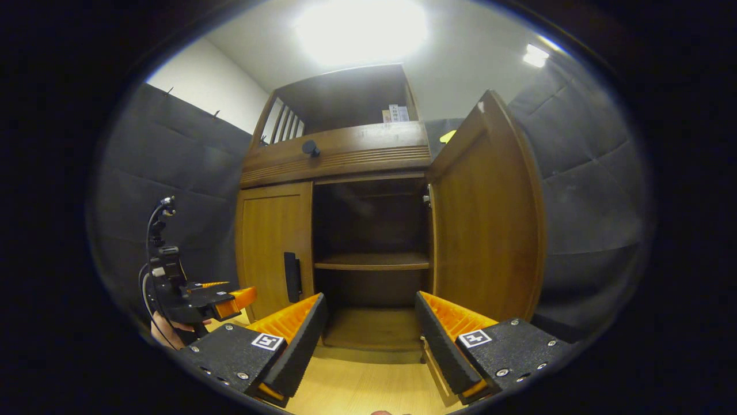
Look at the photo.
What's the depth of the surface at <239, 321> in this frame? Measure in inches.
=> 16.9in.
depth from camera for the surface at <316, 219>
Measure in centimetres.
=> 42.4cm.
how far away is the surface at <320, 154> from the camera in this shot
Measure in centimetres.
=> 42.2cm.
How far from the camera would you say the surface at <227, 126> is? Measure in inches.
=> 36.2in.
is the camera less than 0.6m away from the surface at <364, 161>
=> Yes.
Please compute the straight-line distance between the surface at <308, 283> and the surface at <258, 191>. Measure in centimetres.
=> 30.3cm.
